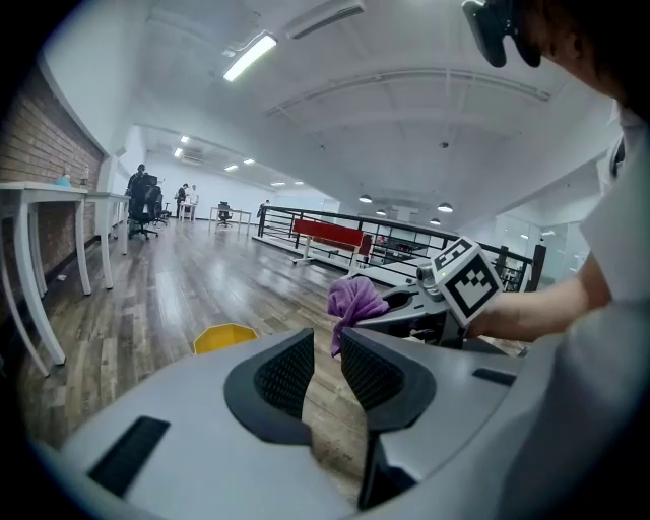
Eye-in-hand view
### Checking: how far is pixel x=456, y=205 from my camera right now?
Maybe 437.0 centimetres.

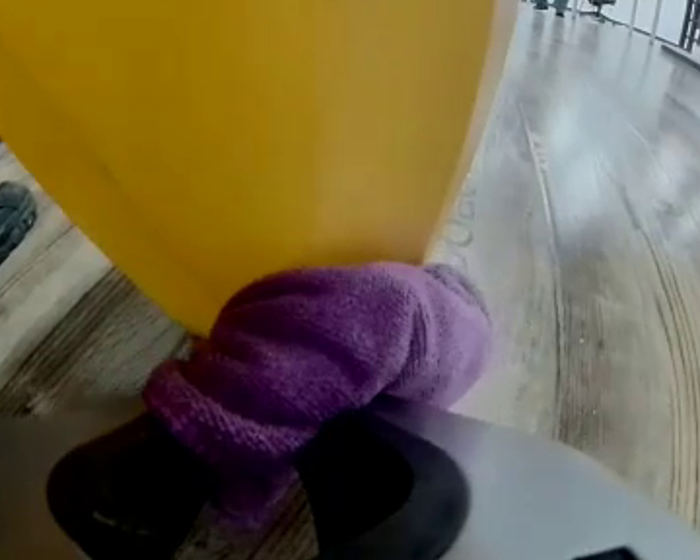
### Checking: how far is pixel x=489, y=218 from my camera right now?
Maybe 22.4 centimetres.

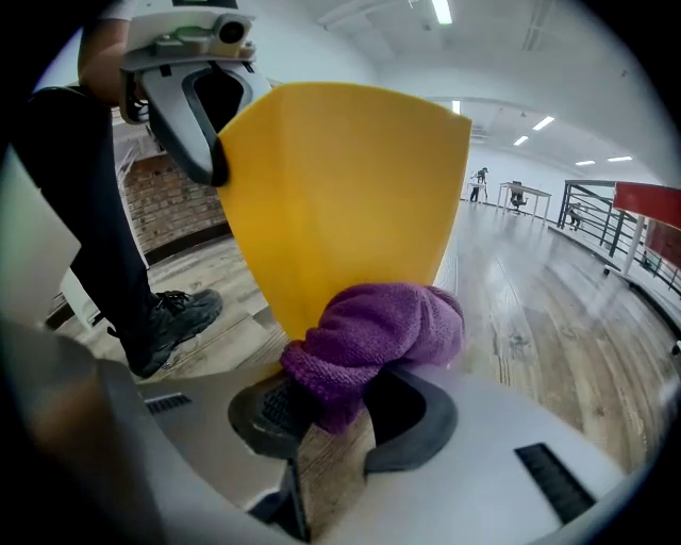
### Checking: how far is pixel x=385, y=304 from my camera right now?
Maybe 8.6 centimetres.

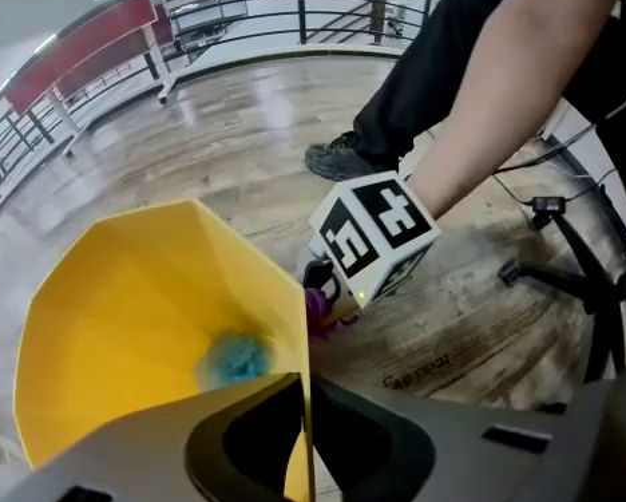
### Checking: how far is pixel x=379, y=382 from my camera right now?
Maybe 29.7 centimetres.

